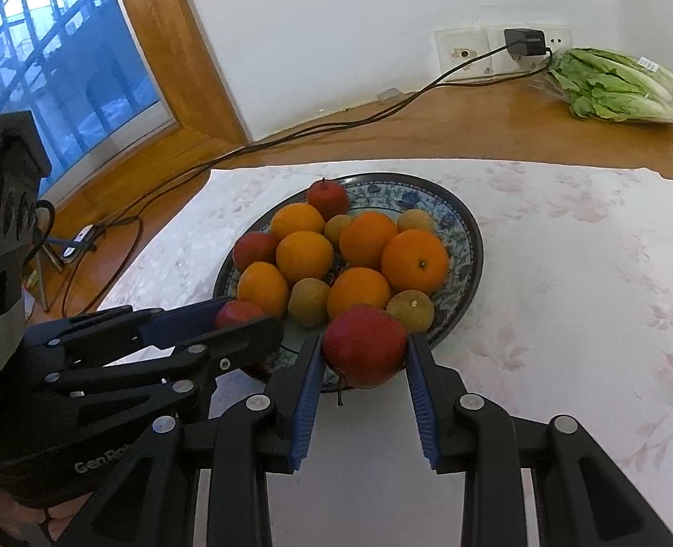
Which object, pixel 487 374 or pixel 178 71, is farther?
pixel 178 71

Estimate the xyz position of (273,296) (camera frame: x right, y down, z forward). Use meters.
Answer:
(-0.036, 0.013, 0.177)

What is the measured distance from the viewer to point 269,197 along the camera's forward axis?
320 mm

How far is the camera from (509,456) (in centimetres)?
5.4

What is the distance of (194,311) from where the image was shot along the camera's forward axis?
0.156 metres

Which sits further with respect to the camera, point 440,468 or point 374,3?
point 374,3

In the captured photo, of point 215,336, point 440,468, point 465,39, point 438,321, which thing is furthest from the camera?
point 465,39

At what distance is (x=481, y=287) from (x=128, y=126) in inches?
27.46

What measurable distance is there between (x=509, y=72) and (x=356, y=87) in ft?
0.857

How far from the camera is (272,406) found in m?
0.078

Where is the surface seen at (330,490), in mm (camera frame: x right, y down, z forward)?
(-5, 100, 122)

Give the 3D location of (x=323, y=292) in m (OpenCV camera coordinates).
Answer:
(-0.007, 0.010, 0.170)

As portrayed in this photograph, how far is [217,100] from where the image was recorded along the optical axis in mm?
413

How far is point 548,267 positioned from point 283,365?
16.3cm

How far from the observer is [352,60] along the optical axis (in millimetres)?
401

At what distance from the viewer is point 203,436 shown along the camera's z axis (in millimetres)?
69

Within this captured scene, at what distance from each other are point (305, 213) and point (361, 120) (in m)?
0.260

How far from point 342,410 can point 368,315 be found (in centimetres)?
6.6

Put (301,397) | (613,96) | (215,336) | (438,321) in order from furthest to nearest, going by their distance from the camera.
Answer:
1. (613,96)
2. (438,321)
3. (215,336)
4. (301,397)

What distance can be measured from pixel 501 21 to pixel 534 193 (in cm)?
38.1

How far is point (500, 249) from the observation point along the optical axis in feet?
0.589

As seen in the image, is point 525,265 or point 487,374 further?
point 525,265

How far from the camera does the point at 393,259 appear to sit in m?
0.159
